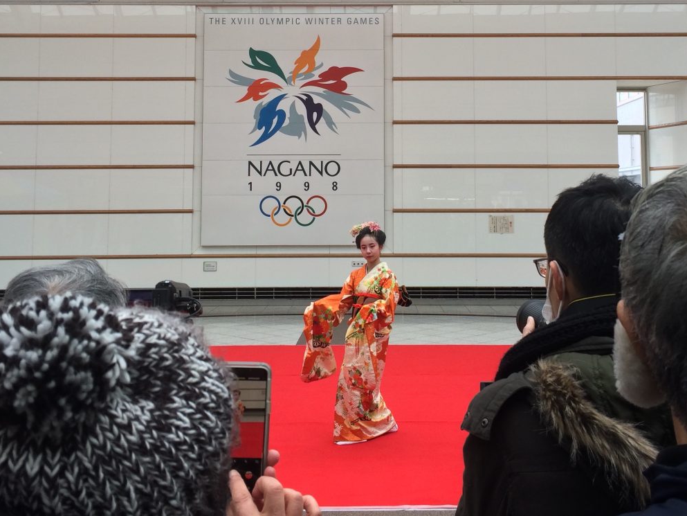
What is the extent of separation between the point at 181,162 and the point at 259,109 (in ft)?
5.45

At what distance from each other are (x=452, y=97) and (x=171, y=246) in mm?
5592

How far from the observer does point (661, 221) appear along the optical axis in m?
0.59

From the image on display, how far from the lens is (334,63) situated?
922 cm

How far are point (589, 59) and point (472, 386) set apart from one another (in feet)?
24.4

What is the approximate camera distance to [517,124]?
30.2ft

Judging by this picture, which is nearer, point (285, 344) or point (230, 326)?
point (285, 344)

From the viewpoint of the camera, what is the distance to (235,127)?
9.09m

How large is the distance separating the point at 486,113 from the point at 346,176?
271 centimetres

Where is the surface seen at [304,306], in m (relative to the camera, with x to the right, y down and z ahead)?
(-0.68, 0.84, 8.97)

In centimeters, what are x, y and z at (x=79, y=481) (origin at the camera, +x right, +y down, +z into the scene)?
(-22, 19, 43)

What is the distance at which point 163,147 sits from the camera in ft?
29.9

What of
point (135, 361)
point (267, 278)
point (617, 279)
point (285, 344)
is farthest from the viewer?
point (267, 278)

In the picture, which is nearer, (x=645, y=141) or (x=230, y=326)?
(x=230, y=326)

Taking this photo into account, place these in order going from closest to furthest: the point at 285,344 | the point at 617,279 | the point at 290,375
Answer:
the point at 617,279
the point at 290,375
the point at 285,344

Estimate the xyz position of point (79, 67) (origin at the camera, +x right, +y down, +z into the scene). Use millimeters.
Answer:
(-4644, -3343, 9119)

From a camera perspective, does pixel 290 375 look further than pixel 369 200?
No

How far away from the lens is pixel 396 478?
2.70 metres

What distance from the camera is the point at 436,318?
7.90 meters

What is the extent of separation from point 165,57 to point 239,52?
1309 mm

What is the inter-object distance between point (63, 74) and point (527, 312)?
388 inches

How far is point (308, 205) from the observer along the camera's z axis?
9.09 meters

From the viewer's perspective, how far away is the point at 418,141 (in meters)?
9.21
